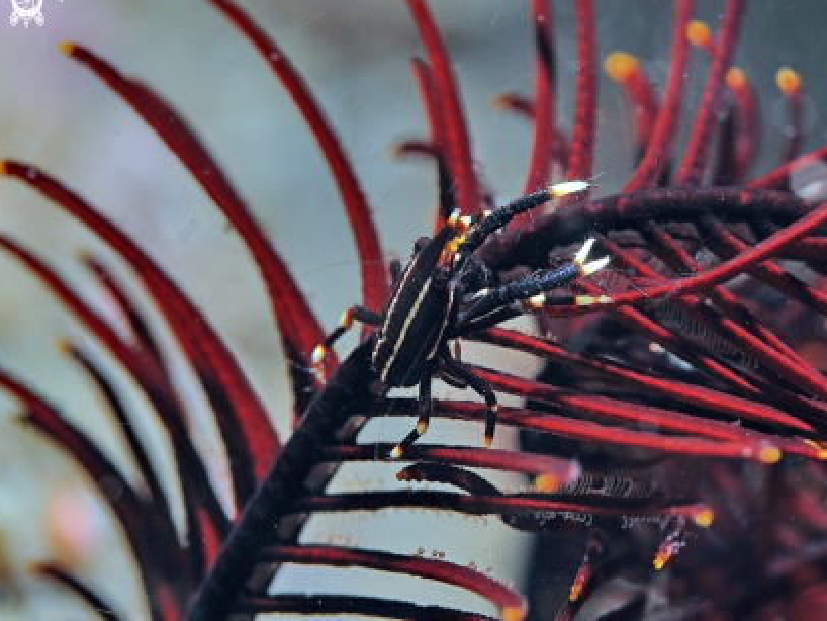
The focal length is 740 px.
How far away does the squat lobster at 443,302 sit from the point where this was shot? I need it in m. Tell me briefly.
The z-distance from the camera to the squat lobster at 443,302 is 0.056 m.
